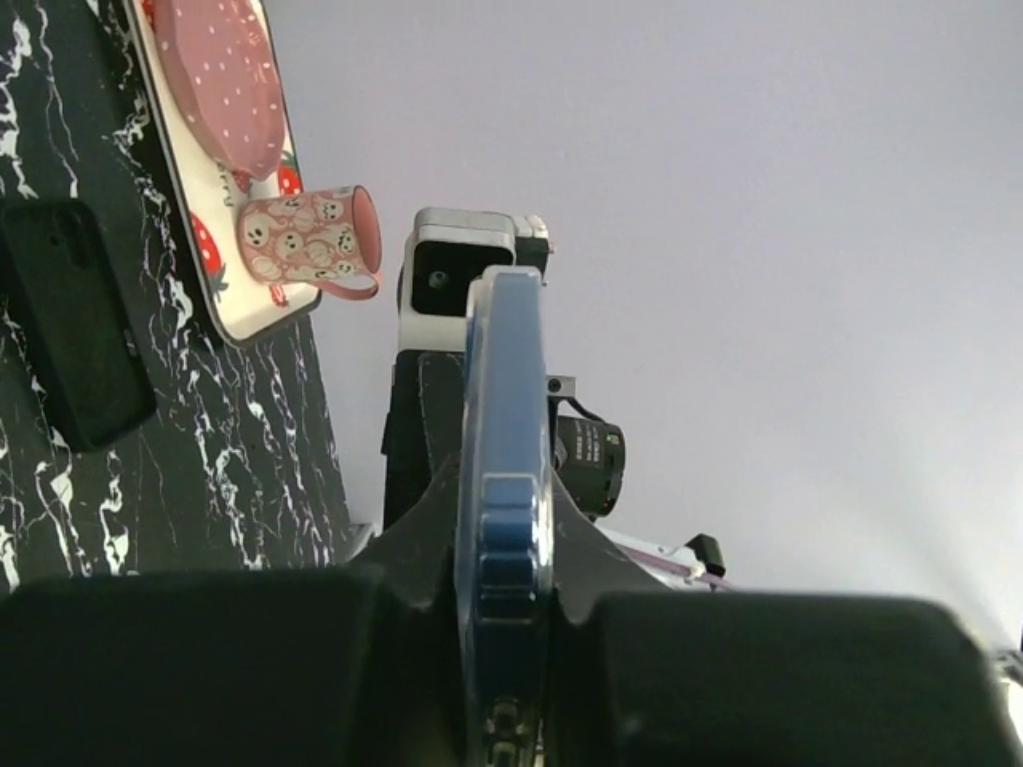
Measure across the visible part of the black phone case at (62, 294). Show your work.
True size ≈ 15.2 cm
Edges: (31, 201), (111, 442)
Size in the image = sqrt((111 - 31)^2 + (442 - 201)^2) = 254 px
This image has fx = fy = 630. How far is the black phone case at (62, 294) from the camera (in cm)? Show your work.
Depth = focal length * true size / size in the image = 630 * 15.2 / 254 = 37.7 cm
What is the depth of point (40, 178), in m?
0.373
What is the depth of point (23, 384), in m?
0.347
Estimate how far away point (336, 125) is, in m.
0.780
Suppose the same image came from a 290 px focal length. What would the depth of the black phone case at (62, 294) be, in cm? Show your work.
Depth = focal length * true size / size in the image = 290 * 15.2 / 254 = 17.4 cm
